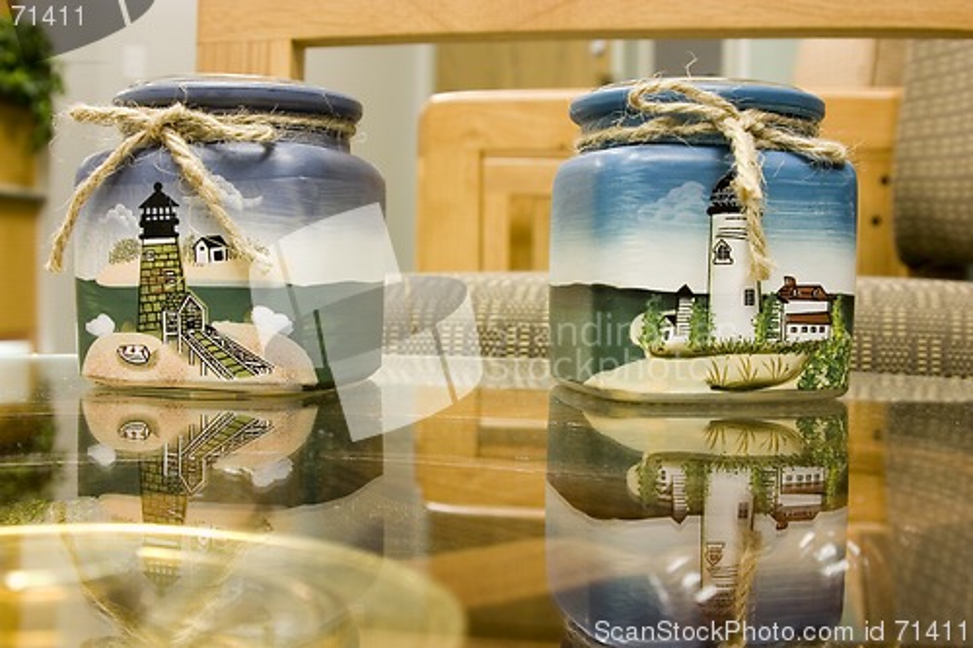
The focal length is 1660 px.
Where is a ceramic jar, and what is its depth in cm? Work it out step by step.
Position in the image: (703, 248)
Edge pixels: (699, 80), (703, 399)
Size in the image = √((703 - 699)² + (399 - 80)²) = 319 px
Actual size ≈ 11.2 cm
Depth = focal length × actual size / size in the image = 1660 × 11.2 / 319 = 58.3 cm
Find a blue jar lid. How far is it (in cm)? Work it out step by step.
Position in the image: (724, 88)
Edge pixels: (571, 106), (820, 98)
Size in the image = √((820 - 571)² + (106 - 98)²) = 249 px
Actual size ≈ 8.9 cm
Depth = focal length × actual size / size in the image = 1660 × 8.9 / 249 = 59.3 cm
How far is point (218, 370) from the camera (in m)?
0.600
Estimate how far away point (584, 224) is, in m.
0.598
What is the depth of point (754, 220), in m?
0.567
